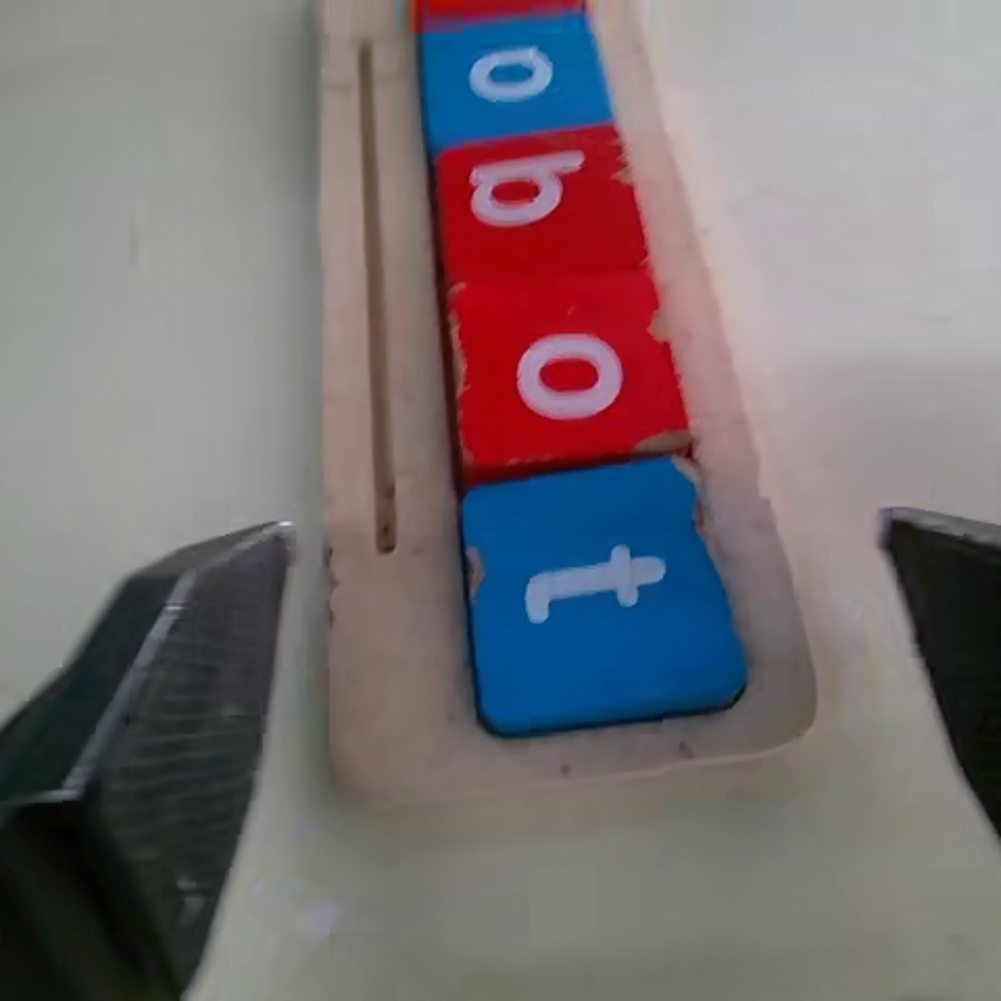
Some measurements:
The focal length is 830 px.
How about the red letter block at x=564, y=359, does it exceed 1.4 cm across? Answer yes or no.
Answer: Yes.
